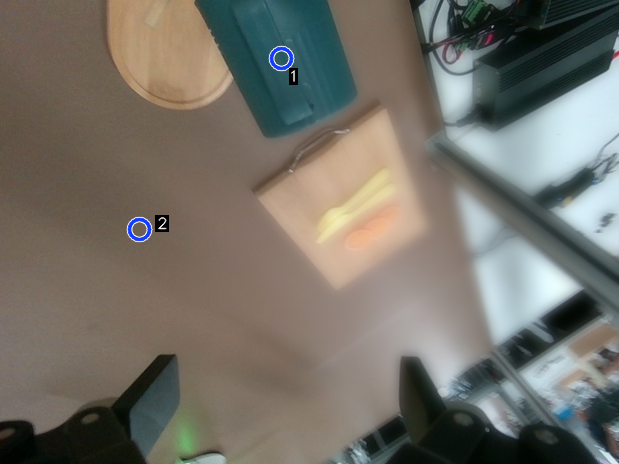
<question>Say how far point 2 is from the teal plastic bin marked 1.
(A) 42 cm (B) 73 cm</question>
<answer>(A)</answer>
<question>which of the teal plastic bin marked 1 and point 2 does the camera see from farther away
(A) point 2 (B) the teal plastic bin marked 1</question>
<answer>(A)</answer>
